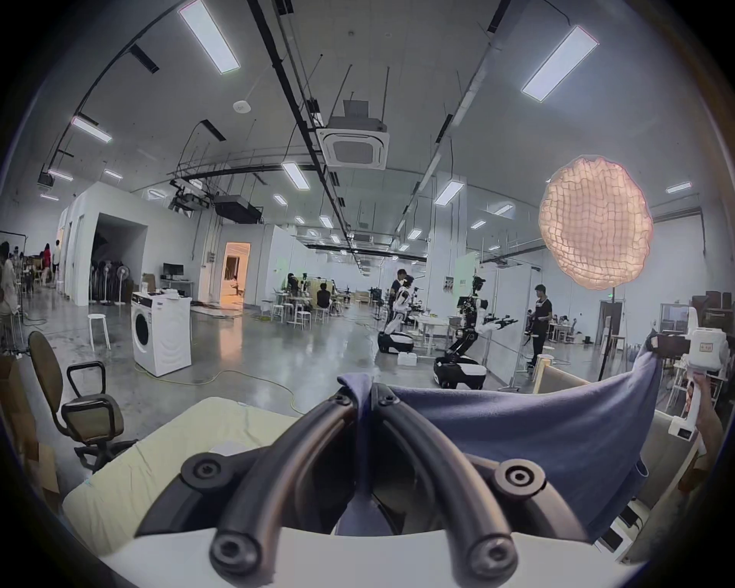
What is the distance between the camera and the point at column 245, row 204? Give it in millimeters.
5664mm
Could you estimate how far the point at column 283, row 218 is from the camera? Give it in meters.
7.296m
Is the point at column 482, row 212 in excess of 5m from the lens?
yes
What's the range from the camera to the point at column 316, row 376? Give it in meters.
2.633m
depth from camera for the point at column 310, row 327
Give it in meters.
5.780m
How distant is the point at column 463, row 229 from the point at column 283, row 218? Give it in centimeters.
620.9cm
